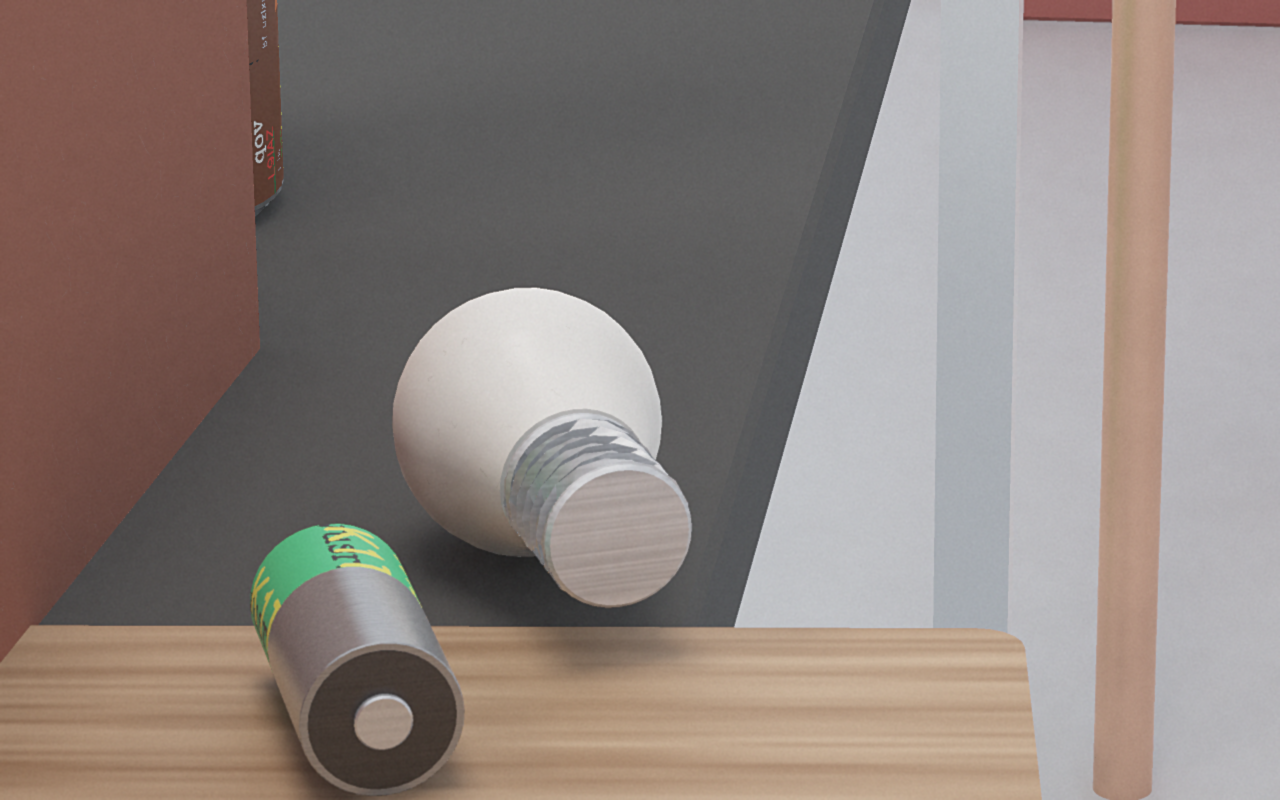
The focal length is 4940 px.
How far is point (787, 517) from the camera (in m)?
2.66
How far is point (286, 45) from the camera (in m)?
1.15
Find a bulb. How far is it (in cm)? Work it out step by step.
Pixel: (543, 443)
Edges: (497, 553), (616, 323)
Size in pixels = sqrt((616 - 497)^2 + (553 - 323)^2) = 259 px
Real size: about 4.4 cm
Depth = focal length * real size / size in pixels = 4940 * 4.4 / 259 = 83.9 cm
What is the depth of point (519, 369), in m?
0.83
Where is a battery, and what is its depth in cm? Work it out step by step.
Pixel: (356, 660)
Edges: (280, 689), (431, 629)
Size in pixels = sqrt((431 - 280)^2 + (689 - 629)^2) = 162 px
Real size: about 2.5 cm
Depth = focal length * real size / size in pixels = 4940 * 2.5 / 162 = 76.2 cm
